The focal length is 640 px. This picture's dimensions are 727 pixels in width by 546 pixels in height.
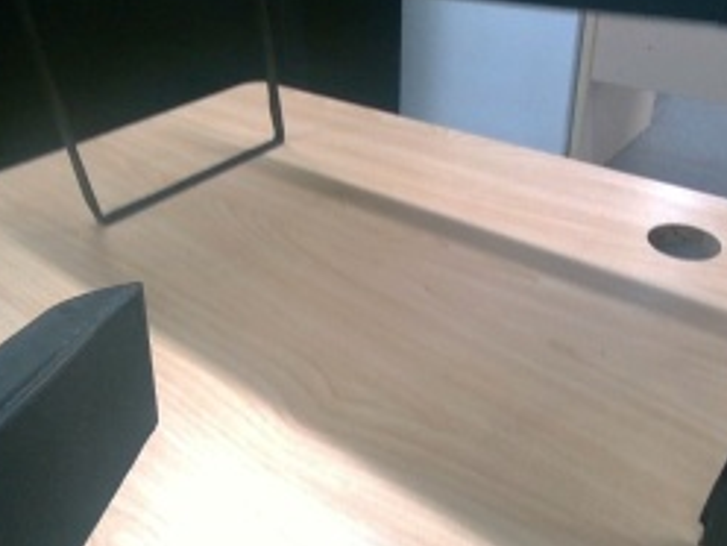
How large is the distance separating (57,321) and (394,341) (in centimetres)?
39.1

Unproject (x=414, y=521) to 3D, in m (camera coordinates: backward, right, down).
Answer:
(-0.339, 0.027, 0.131)

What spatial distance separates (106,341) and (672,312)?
0.476 metres

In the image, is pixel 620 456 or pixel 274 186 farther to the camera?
pixel 274 186

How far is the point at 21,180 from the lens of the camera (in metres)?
0.752

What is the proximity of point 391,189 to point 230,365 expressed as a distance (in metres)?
0.301

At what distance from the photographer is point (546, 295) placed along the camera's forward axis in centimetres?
50.5

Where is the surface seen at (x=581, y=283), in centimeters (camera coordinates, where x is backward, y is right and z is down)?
(-51.5, 17.9, 0.8)

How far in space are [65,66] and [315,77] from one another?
0.561m

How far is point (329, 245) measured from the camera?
58.9cm

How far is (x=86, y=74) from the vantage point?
97.5 centimetres

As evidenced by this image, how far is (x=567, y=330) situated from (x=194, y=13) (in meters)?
0.886

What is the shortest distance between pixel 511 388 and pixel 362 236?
0.234m

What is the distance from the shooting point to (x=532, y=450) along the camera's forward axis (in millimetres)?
374

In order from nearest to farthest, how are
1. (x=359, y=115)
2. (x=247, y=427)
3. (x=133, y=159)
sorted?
(x=247, y=427)
(x=133, y=159)
(x=359, y=115)

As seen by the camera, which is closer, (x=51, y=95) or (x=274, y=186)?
(x=51, y=95)

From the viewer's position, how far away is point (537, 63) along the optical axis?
6.022ft

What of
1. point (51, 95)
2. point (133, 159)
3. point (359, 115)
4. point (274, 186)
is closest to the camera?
point (51, 95)

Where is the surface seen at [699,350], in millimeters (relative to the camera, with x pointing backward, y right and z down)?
(-436, 235, 54)

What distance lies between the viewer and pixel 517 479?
357 millimetres

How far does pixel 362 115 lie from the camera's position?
2.912ft

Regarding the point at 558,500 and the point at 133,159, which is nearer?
the point at 558,500

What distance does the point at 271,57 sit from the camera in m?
0.786
